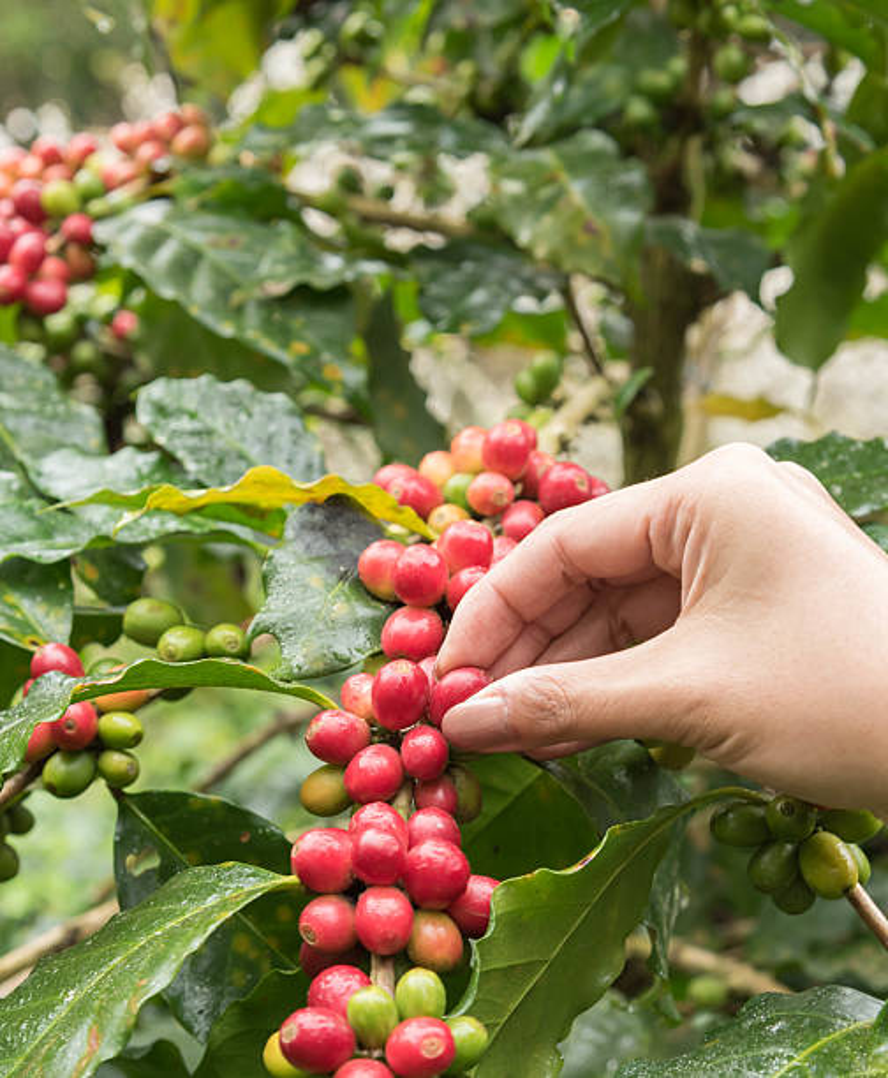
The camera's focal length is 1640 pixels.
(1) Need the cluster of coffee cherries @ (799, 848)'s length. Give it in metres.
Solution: About 0.041 m.
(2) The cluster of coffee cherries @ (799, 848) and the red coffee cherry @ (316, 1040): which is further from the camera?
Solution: The cluster of coffee cherries.
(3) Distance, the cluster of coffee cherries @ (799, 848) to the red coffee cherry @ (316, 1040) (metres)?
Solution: About 0.146 m.
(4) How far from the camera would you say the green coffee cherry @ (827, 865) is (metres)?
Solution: About 0.401 m.
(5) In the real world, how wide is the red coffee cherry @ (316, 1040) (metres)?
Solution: About 0.014 m.
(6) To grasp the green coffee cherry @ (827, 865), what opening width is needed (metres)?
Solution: About 0.013 m.
